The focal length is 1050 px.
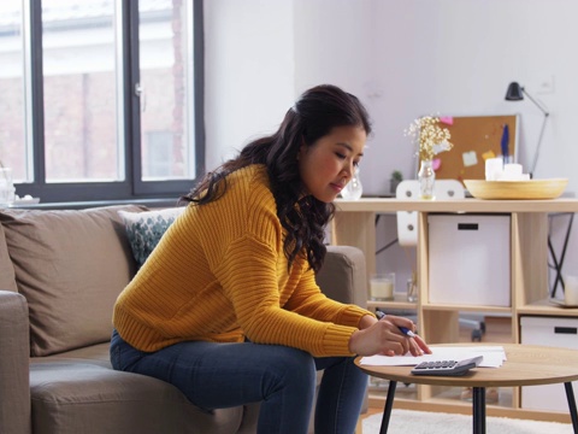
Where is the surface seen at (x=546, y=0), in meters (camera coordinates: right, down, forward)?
(1.51, -1.27, 6.15)

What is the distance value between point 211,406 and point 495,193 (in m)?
1.85

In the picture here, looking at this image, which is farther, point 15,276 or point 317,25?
point 317,25

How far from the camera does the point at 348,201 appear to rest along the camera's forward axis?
405 centimetres

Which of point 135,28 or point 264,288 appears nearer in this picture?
point 264,288

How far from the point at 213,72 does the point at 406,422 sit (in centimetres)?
228

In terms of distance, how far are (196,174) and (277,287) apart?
3.17 m

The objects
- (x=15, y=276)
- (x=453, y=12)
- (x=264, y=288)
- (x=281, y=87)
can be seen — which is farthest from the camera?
(x=453, y=12)

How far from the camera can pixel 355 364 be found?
219 cm

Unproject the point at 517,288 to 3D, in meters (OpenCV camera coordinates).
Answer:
(0.81, 0.26, 3.74)

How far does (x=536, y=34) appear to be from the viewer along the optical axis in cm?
618

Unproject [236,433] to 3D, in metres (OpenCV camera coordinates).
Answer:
(-0.13, 0.52, 2.52)

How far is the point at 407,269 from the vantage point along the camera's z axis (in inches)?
255

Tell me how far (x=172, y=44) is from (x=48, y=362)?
2787mm

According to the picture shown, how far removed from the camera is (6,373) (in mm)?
2028

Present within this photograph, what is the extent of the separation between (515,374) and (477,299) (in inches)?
71.5

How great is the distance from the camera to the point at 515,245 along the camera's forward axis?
12.2ft

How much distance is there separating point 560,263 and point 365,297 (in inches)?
124

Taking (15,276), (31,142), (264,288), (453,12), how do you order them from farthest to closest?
(453,12)
(31,142)
(15,276)
(264,288)

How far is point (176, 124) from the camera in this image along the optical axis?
520 cm

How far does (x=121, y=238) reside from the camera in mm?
3185

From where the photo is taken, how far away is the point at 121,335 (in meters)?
2.32

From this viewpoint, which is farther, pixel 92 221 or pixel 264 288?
pixel 92 221
